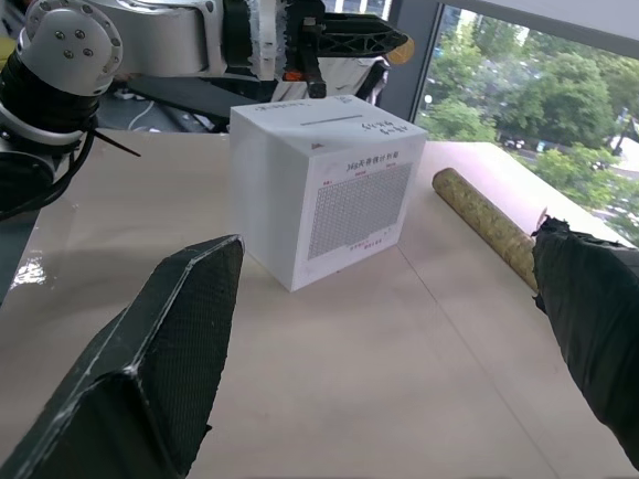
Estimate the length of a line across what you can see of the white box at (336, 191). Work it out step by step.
Real size ≈ 19.4 cm
Edges: (230, 199), (412, 186)
Size in pixels = sqrt((412 - 230)^2 + (199 - 186)^2) = 182 px
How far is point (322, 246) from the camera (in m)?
0.411
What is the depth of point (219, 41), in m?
0.290
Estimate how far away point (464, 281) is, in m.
0.471
